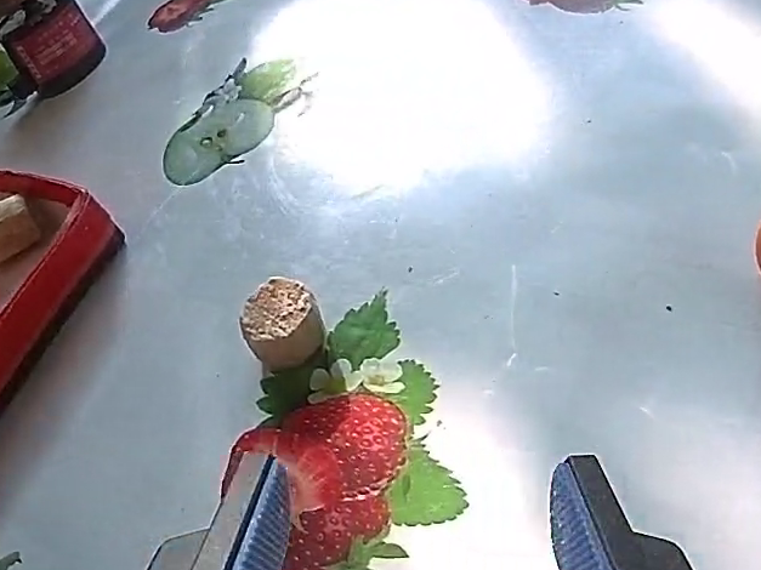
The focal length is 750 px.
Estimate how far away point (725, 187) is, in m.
0.23
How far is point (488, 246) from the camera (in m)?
0.24
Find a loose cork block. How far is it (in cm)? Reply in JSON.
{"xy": [283, 319], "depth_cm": 22.6}
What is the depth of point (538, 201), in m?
0.25
